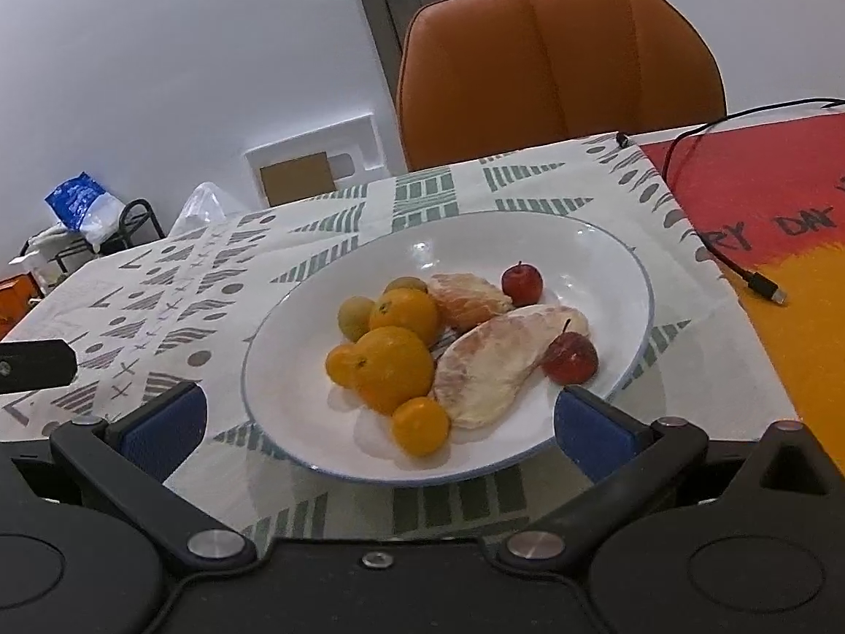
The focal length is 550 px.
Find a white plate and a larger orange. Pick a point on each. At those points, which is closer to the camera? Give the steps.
White plate: pixel (590, 271), depth: about 27.3 cm
Larger orange: pixel (392, 373), depth: about 24.0 cm
Depths: 24.0 < 27.3
Closer to the camera: larger orange
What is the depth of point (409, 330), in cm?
27.5
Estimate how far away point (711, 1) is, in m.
1.044
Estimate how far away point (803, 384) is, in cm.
18.8
